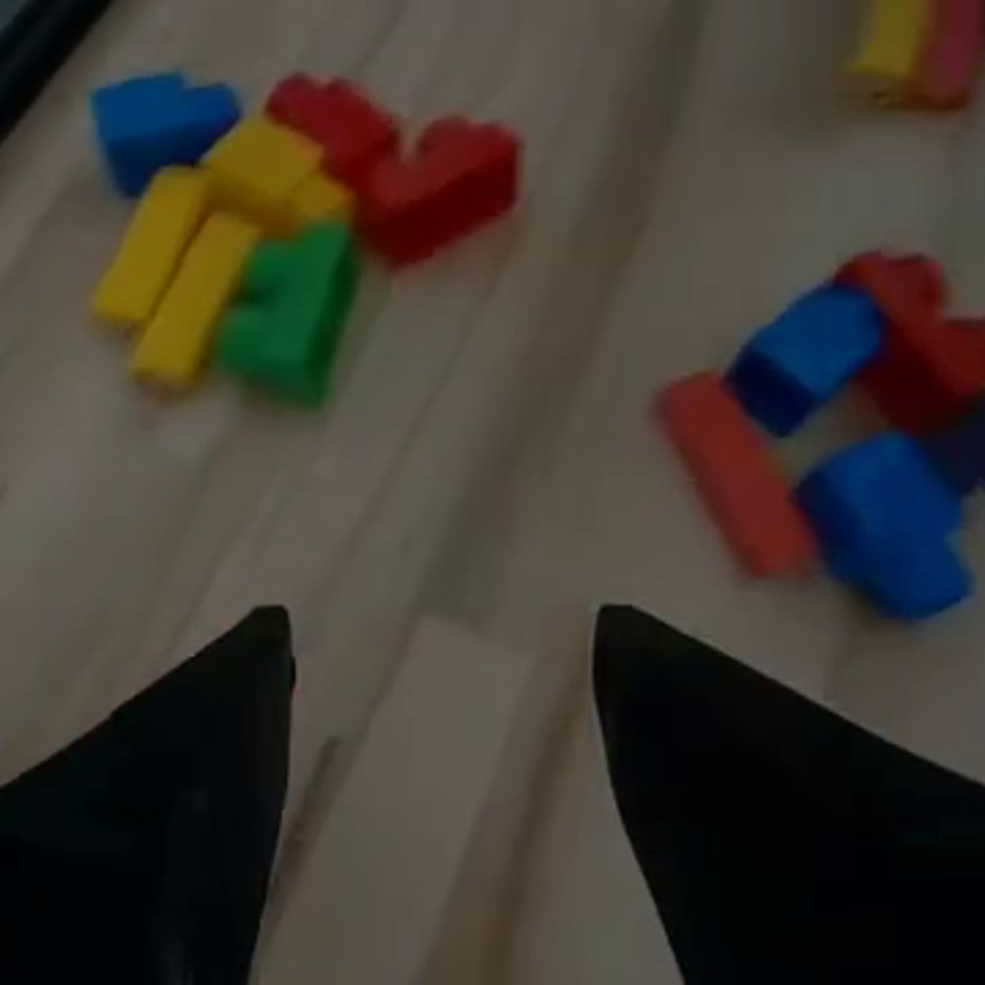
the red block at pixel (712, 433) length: 0.08 m
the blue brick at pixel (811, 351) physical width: 0.03 m
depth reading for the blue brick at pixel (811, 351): 0.31 m
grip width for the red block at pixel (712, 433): 0.03 m
